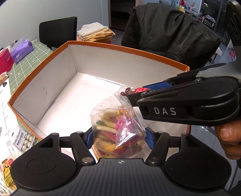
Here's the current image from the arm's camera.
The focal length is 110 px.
depth to the candy bag at (117, 132) (inches): 5
the orange box at (45, 72) observed depth (inches): 8
point (49, 57) compared to point (36, 40), nearer: point (49, 57)
point (85, 78) depth (from camera) (inches): 13
point (195, 122) camera distance (inches): 2
